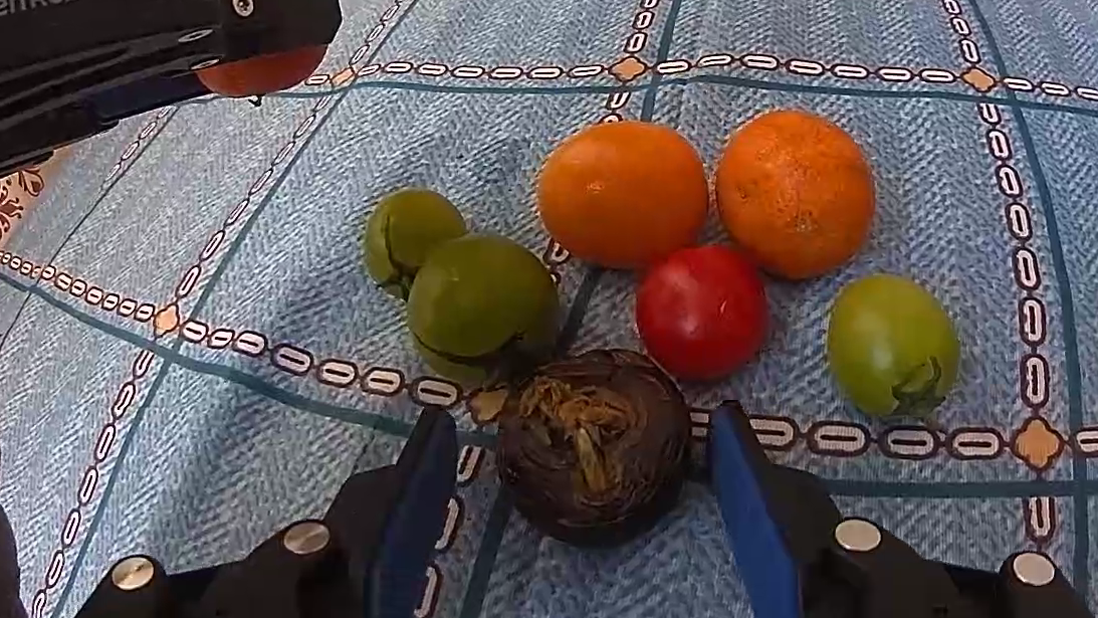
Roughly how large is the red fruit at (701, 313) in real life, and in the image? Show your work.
Real size ≈ 2.9 cm
Edge pixels: (643, 345), (763, 280)
Apparent size = √((763 − 643)² + (345 − 280)²) = 136 px
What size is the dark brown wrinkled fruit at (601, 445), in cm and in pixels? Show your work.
Real size ≈ 3.8 cm
Edge pixels: (501, 476), (688, 419)
Apparent size = √((688 − 501)² + (476 − 419)²) = 195 px
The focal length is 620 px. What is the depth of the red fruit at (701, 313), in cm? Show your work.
Distance = focal length × real size / apparent size = 620 × 2.9 / 136 = 13.2 cm
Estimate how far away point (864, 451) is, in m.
0.118
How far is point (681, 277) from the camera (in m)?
0.129
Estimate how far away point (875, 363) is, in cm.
11.0
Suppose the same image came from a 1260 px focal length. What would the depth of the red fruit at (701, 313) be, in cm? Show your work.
Distance = focal length × real size / apparent size = 1260 × 2.9 / 136 = 26.9 cm
